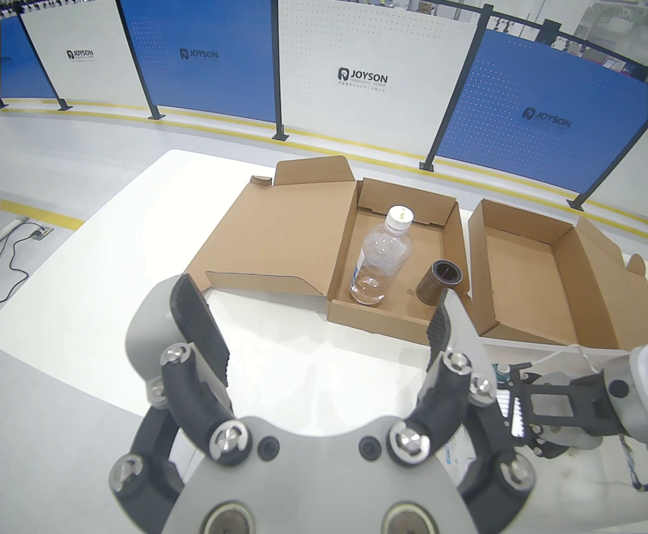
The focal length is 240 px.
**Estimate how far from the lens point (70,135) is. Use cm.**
~227.9 cm.

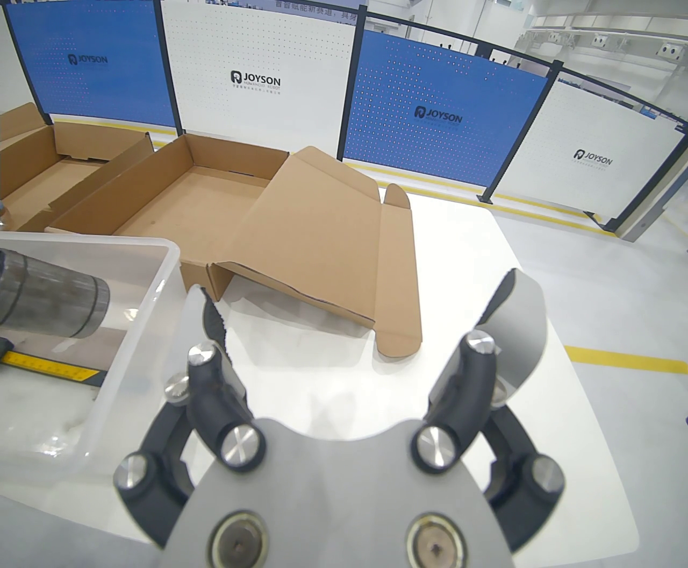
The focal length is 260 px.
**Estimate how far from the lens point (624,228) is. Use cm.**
~226.3 cm.

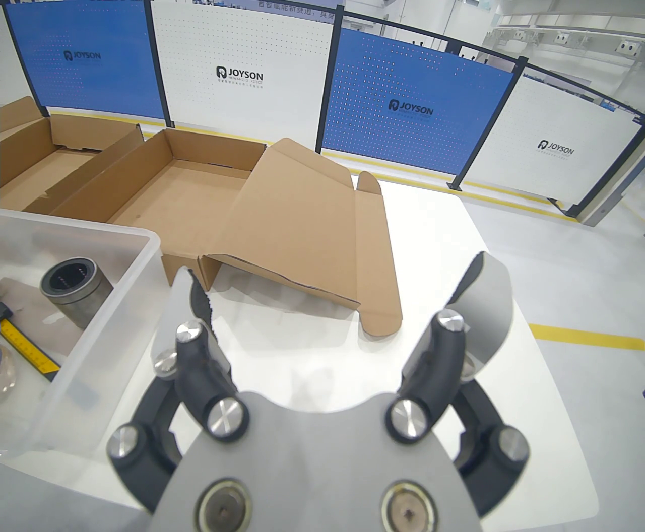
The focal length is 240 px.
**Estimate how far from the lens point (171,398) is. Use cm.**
~7.8 cm.

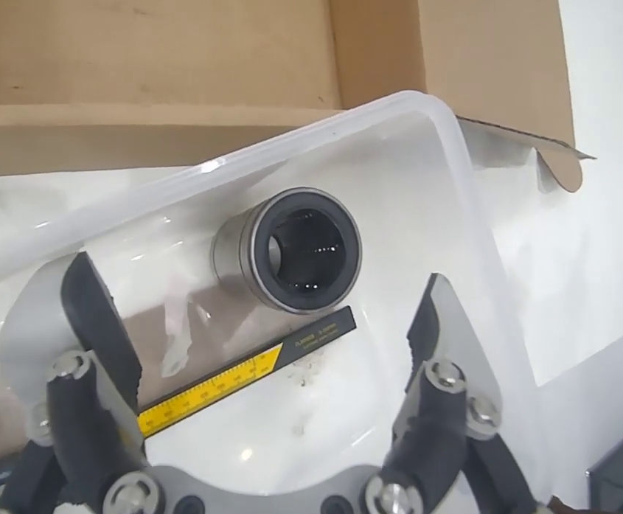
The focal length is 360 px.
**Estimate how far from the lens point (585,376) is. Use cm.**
~168.3 cm.

